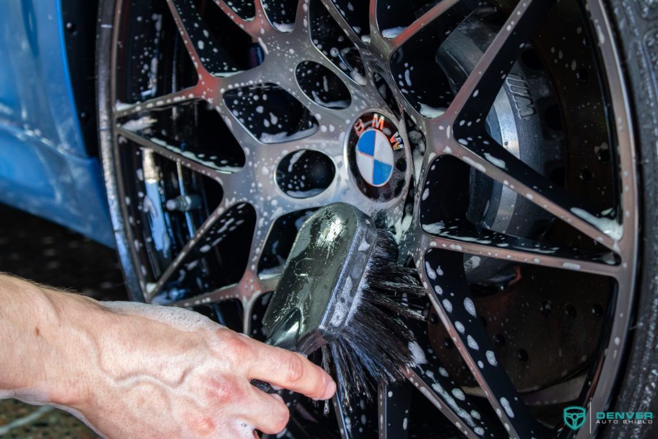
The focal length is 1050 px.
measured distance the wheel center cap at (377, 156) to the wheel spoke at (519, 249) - 16 centimetres.
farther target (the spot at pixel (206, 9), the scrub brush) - The spot at pixel (206, 9).
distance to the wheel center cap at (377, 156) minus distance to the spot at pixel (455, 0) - 11 centimetres.
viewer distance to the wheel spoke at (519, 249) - 68 centimetres.
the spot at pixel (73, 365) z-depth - 69 centimetres.
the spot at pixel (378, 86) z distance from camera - 79 centimetres.
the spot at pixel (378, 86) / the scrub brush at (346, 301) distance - 16 centimetres.
